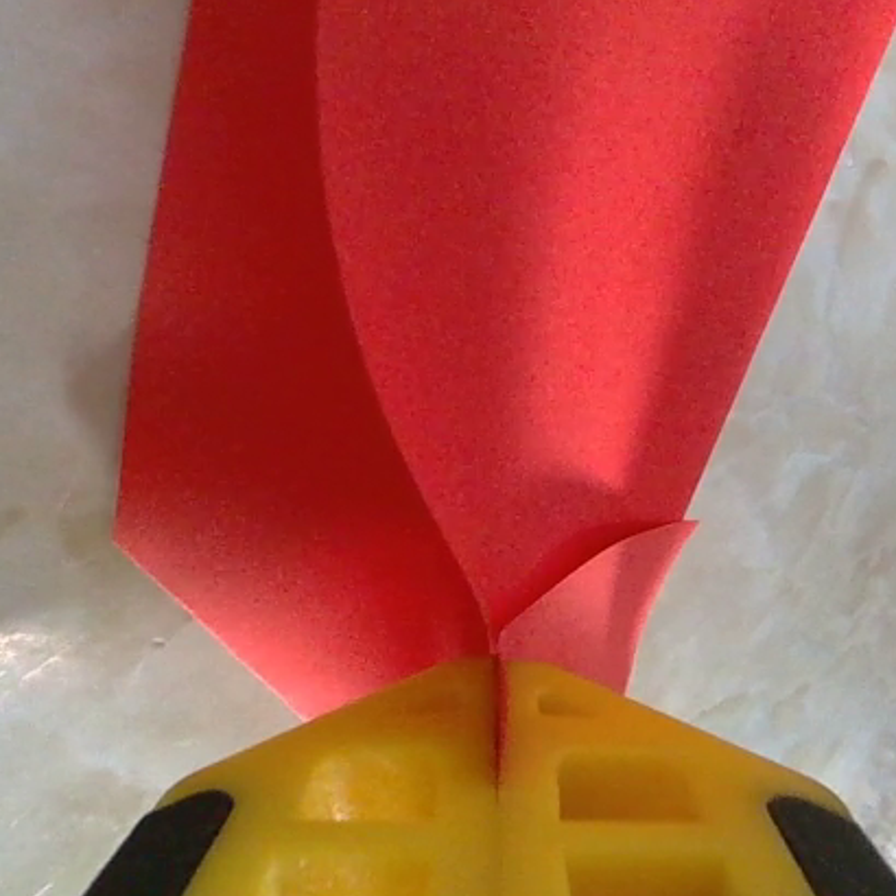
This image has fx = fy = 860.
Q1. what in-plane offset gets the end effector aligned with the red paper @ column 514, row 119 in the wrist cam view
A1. 0.2 cm right and 5.5 cm up.

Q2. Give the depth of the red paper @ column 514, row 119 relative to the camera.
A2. About 10.6 cm.

